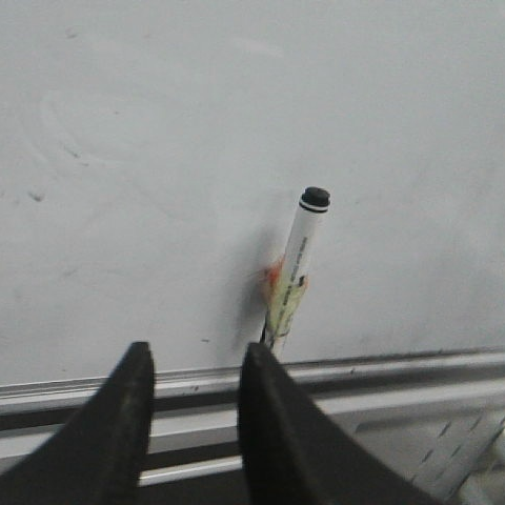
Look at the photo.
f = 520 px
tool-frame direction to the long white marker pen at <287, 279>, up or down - Down.
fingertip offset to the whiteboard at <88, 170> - 4.9 centimeters left, then 1.4 centimeters up, then 13.7 centimeters forward.
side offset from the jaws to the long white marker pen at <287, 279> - 5.0 centimeters right.
